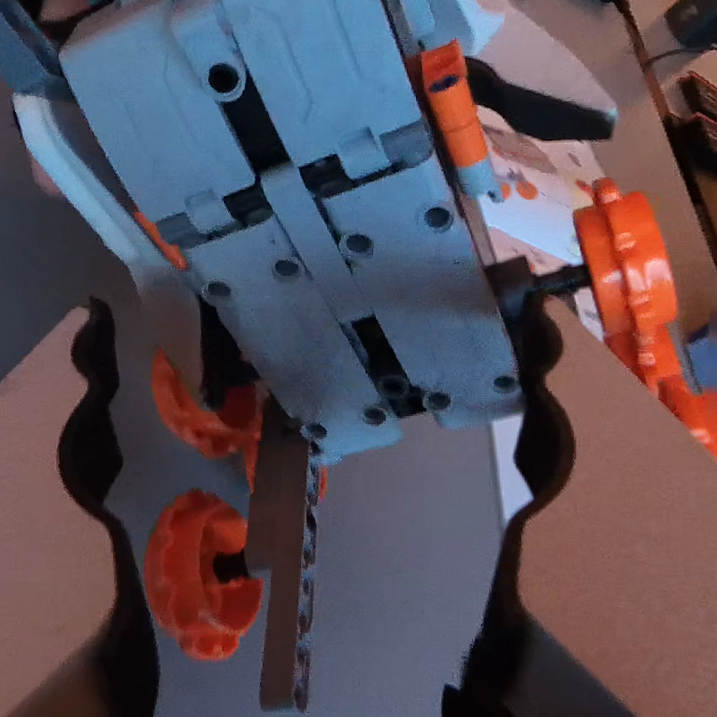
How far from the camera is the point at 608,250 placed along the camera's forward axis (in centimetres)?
15.4

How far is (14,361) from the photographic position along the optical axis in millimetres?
213

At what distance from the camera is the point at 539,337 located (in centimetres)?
12.5

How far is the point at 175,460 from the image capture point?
0.752 feet

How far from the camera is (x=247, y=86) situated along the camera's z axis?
0.125m

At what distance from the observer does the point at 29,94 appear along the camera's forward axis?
0.131 m

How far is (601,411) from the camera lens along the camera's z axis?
0.101m
